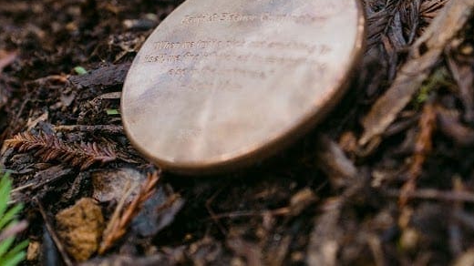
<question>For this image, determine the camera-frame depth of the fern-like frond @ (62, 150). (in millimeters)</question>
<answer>About 200 millimeters from the camera.</answer>
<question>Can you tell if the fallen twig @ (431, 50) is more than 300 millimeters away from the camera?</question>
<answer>no</answer>
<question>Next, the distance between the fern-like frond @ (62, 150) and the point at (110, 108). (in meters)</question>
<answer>Just about 0.021 meters.</answer>
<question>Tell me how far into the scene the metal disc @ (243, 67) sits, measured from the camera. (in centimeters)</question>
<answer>17.9 centimeters.</answer>
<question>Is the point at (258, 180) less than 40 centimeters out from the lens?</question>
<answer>yes</answer>
